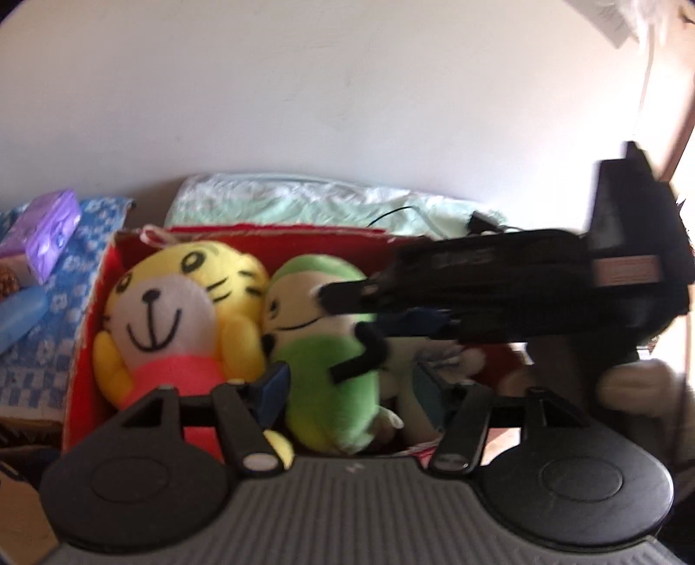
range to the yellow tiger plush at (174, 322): 6.2 inches
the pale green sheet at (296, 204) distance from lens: 21.4 inches
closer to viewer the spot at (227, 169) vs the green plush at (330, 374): the green plush at (330, 374)
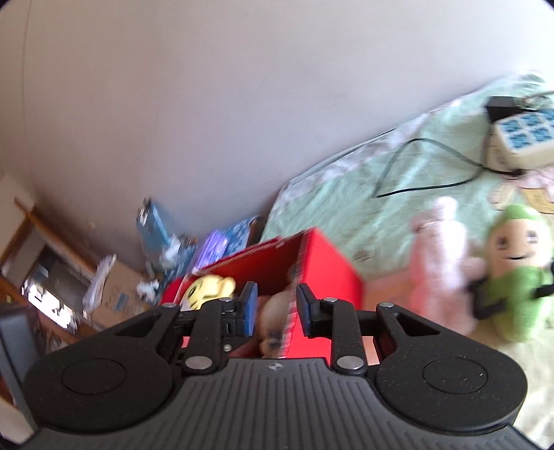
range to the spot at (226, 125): 25.8 inches
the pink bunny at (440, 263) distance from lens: 8.4 inches
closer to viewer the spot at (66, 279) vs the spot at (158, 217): the spot at (158, 217)
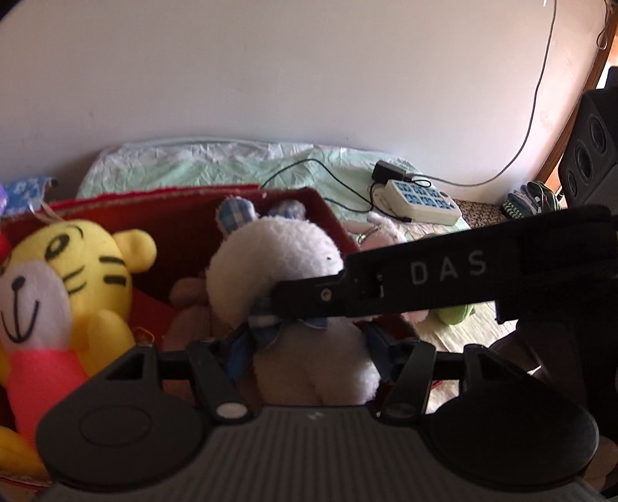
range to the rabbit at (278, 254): 5.5 inches
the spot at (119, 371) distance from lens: 2.8 inches
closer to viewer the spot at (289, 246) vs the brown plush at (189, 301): the spot at (289, 246)
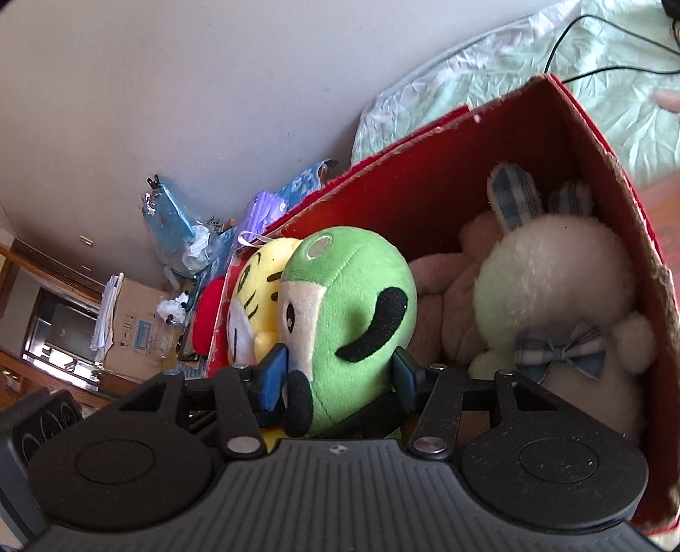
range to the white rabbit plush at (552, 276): 4.0 inches
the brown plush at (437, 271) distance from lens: 7.1 inches
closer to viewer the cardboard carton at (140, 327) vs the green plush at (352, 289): the green plush
